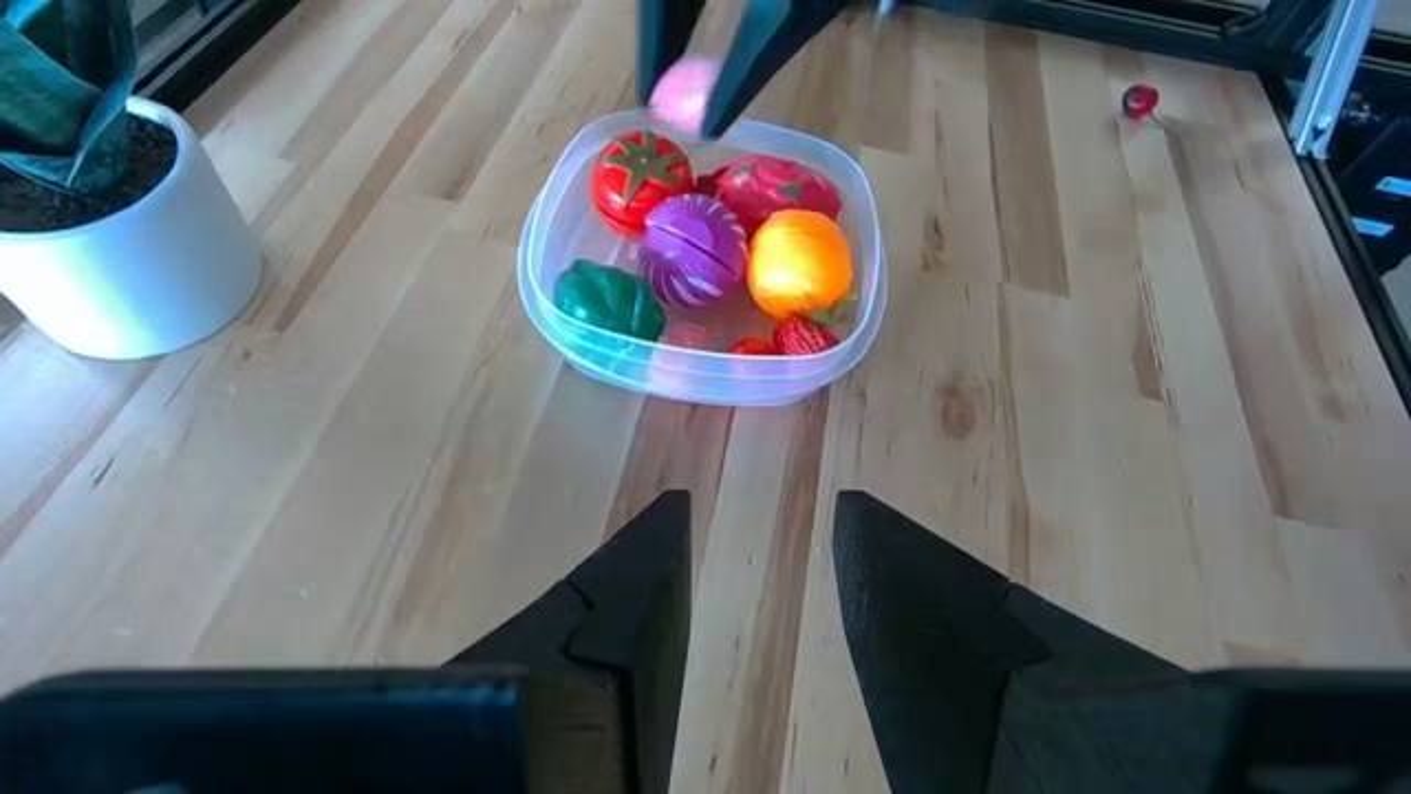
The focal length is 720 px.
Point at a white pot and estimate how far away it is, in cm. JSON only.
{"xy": [128, 285], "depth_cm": 28.8}
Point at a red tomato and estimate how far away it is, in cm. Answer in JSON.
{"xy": [644, 166], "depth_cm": 35.3}
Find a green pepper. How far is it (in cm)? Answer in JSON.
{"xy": [605, 296], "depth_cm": 31.6}
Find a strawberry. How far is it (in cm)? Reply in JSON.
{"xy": [801, 338], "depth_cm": 32.2}
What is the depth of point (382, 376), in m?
0.325
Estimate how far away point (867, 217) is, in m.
0.346
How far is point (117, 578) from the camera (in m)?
0.267
